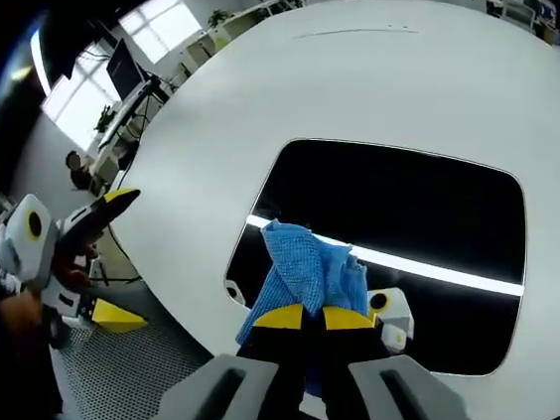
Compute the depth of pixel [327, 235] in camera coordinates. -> About 5.9 in.
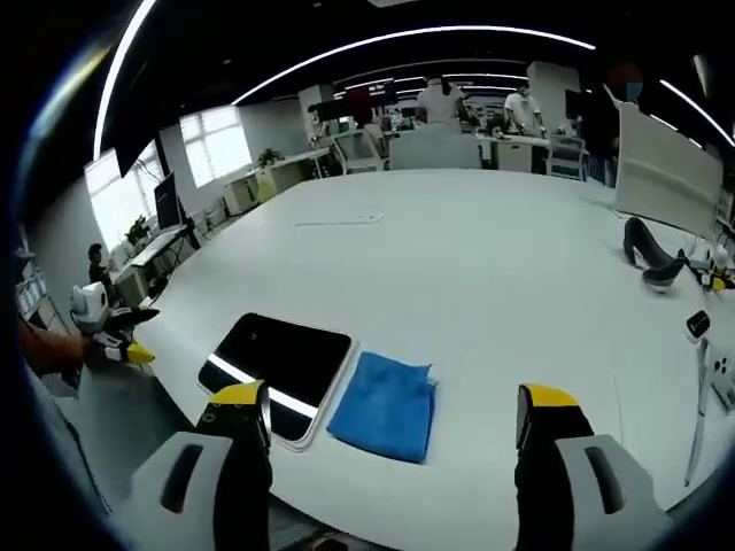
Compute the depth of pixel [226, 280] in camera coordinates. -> About 19.8 in.
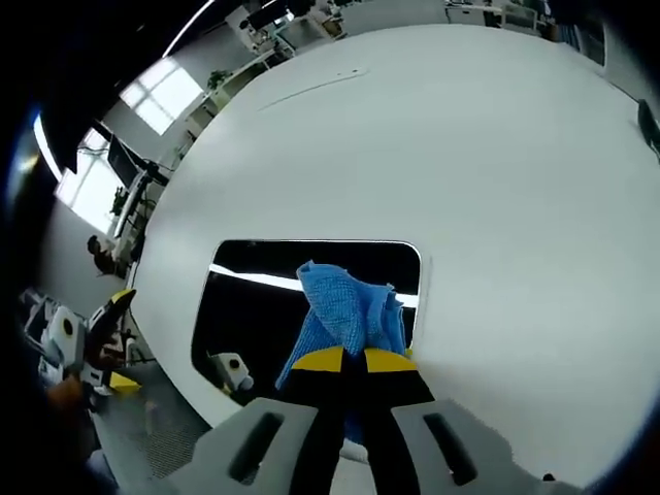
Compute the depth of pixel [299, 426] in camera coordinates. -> About 1.9 in.
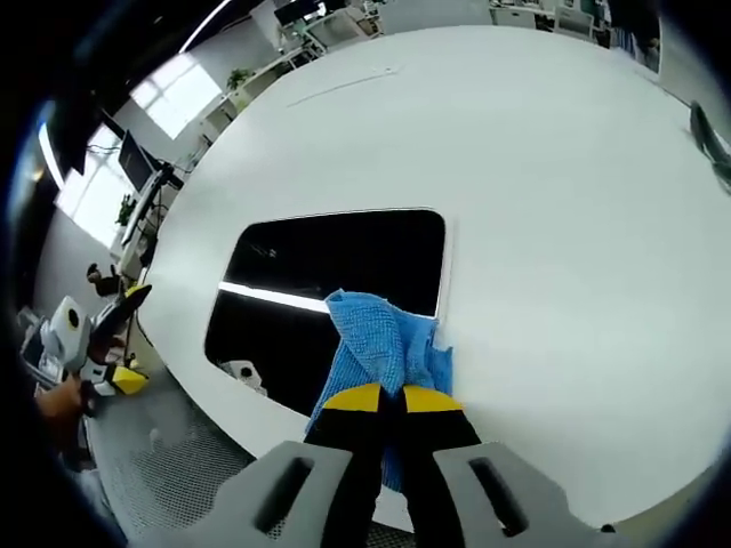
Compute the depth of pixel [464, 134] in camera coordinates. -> About 7.8 in.
